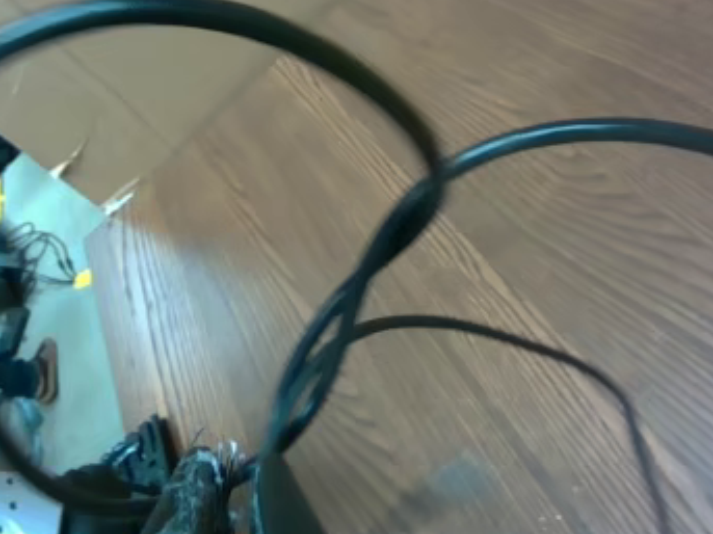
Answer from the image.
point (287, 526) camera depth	70 mm
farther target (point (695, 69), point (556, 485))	point (695, 69)
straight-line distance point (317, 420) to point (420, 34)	481 mm
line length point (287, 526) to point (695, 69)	653 mm
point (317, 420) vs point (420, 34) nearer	point (317, 420)
